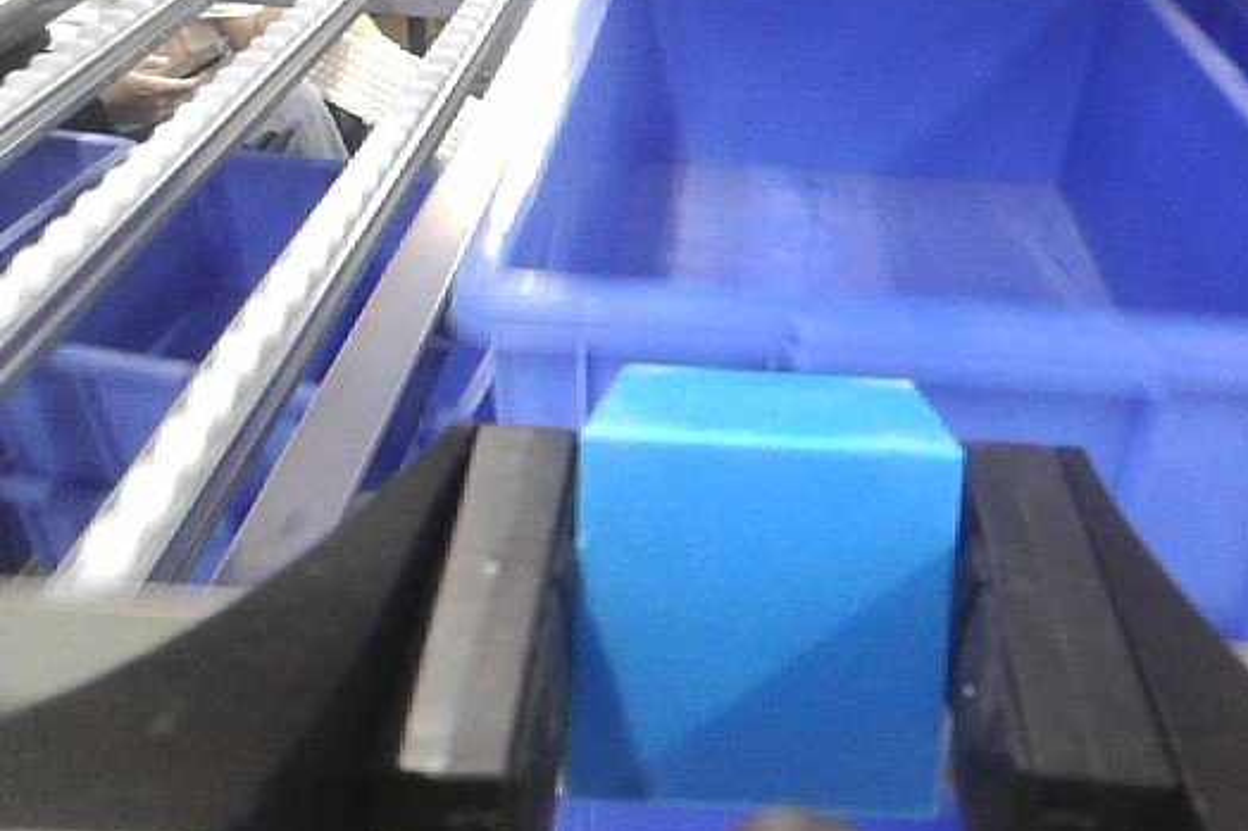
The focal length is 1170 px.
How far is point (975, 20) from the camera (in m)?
0.770
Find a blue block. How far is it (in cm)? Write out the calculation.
Location: (763, 584)
Edge pixels: (753, 804), (775, 378)
Apparent size = √((775 - 753)² + (804 - 378)²) = 427 px
Physical size ≈ 3.9 cm
Distance = focal length × physical size / apparent size = 1170 × 3.9 / 427 = 10.7 cm
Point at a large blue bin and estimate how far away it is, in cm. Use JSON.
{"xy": [953, 251], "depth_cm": 74.2}
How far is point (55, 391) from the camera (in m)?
1.032
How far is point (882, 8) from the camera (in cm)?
77.0
